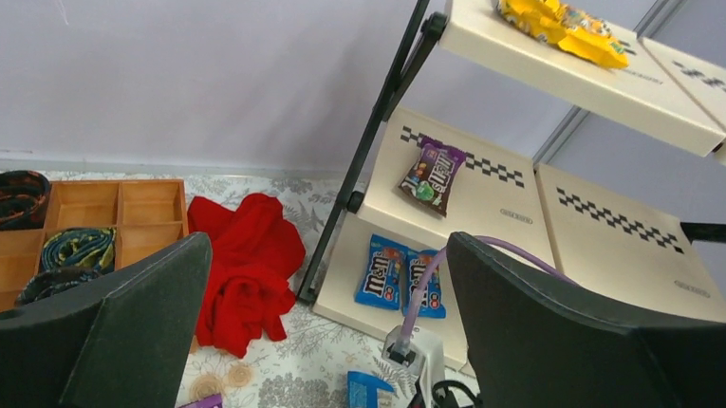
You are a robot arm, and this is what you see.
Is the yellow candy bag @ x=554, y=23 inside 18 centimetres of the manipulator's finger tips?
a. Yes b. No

b

